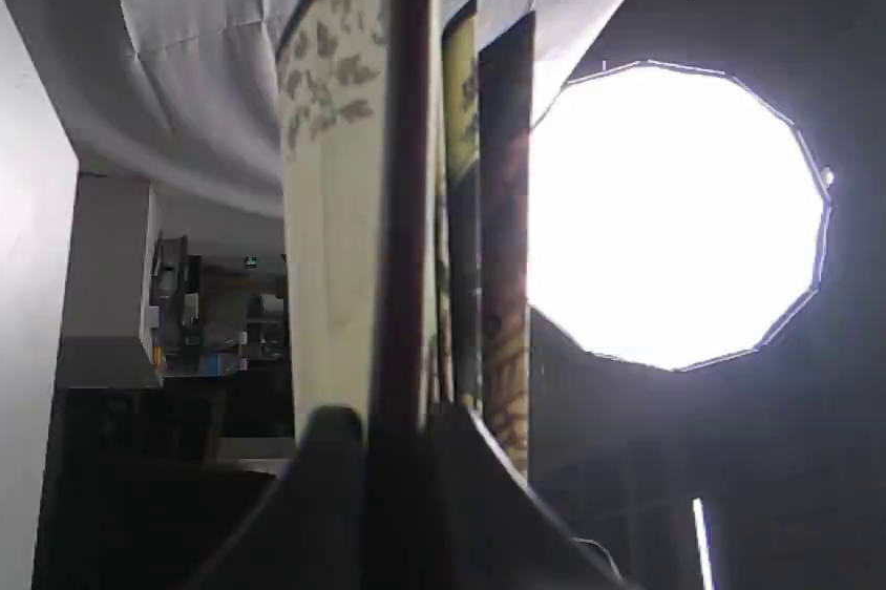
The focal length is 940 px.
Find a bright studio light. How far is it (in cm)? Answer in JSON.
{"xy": [675, 185], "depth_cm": 266.1}
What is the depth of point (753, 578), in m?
3.991
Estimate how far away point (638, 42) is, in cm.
410.6
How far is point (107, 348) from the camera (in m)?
2.083
